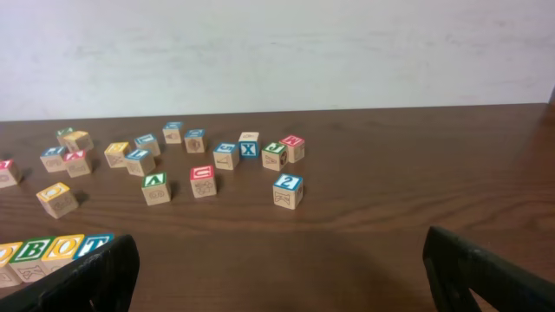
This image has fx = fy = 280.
Which side of the green block at 33,248, right or left from the camera's view, is nearer to the cube at 288,185 for a hand to reach in?
Answer:
right
Sweeping across the image from its left edge, which of the cube at 288,185 or the green block at 33,248 would the gripper draw level with first?
Answer:
the green block
